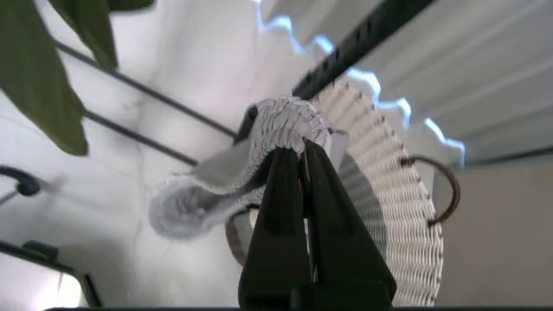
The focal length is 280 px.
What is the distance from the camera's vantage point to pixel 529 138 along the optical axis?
1.094m

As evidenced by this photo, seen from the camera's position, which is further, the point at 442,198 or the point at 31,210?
the point at 442,198

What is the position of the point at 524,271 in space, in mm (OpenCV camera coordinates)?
(793, 370, 867)

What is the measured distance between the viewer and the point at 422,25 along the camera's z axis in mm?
902

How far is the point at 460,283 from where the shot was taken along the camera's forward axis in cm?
100.2

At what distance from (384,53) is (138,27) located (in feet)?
2.848

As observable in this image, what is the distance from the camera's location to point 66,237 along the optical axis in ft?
2.196

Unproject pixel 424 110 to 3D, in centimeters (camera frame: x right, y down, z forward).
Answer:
(64.8, -19.5, 119.1)

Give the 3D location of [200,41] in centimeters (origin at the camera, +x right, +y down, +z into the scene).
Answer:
(-25.6, -39.4, 95.6)

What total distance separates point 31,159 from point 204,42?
60.7 cm

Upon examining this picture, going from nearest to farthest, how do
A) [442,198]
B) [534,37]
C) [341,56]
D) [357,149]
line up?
[341,56] < [357,149] < [534,37] < [442,198]

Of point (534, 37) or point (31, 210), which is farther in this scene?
point (534, 37)

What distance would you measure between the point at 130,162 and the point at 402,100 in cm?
107.4

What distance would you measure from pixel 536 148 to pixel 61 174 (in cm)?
164.9

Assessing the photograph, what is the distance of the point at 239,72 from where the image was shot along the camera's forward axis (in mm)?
987

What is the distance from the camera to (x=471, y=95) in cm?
103.0

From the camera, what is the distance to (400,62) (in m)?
1.059

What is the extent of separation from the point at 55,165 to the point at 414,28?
114.0 centimetres

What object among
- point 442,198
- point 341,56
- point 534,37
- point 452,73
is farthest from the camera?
point 442,198

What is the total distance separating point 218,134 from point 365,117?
48.0 cm

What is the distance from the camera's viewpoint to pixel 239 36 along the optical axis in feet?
3.373

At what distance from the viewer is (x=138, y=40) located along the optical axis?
868 mm

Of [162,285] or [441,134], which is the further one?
[441,134]
